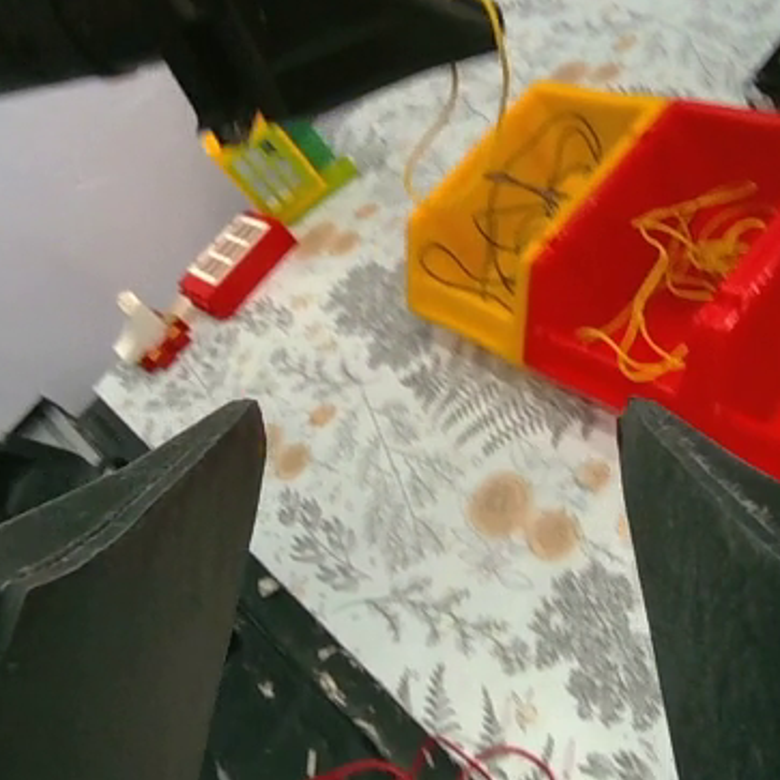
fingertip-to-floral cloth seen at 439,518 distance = 35.8 cm.
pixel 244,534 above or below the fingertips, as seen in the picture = Below.
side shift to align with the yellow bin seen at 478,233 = 2.1 cm to the right.
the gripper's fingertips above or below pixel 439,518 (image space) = Above.
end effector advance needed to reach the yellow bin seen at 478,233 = 33.8 cm.
